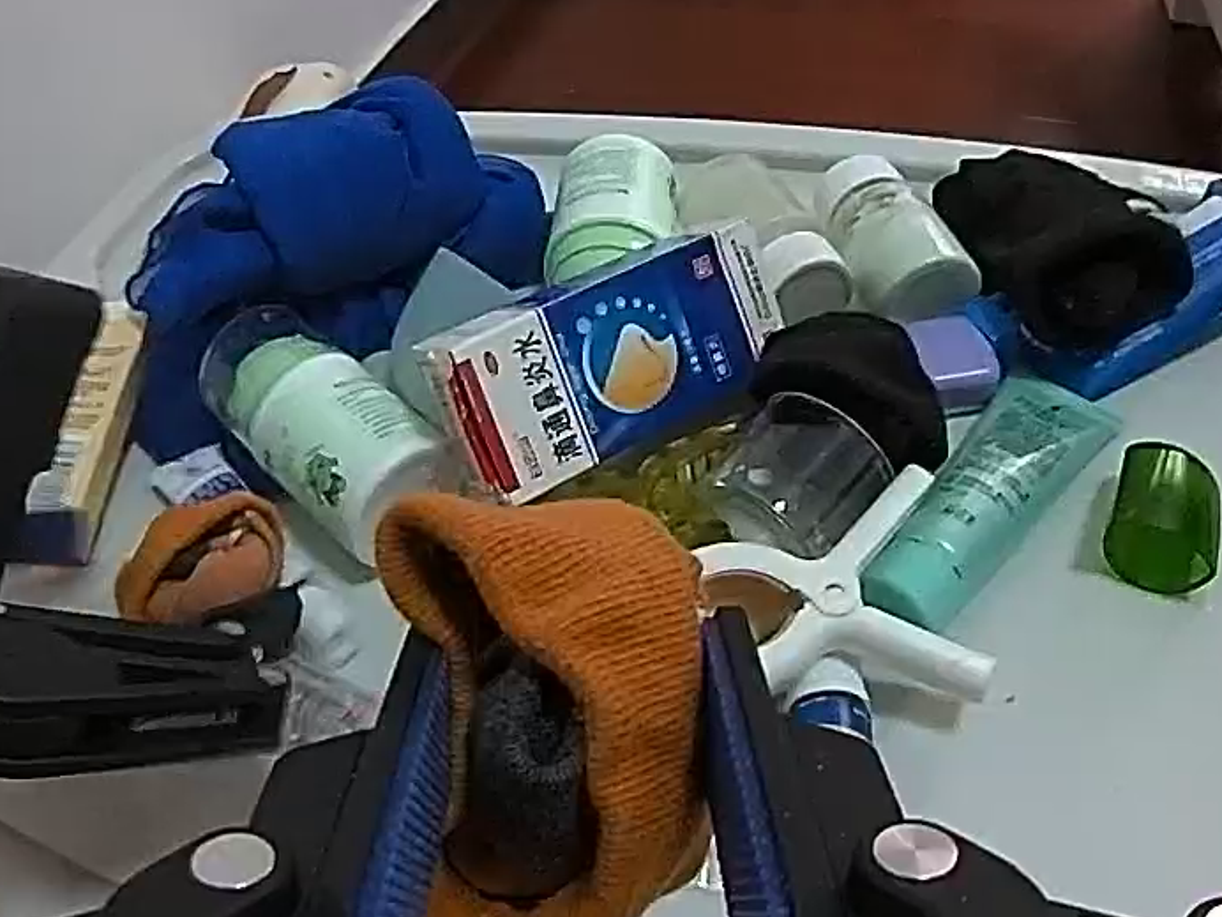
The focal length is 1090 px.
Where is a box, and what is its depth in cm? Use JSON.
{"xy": [633, 356], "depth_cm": 32.2}
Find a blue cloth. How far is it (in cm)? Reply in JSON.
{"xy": [327, 212], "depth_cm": 35.3}
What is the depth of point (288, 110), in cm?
82.8
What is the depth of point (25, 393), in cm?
18.4
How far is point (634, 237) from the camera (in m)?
0.365
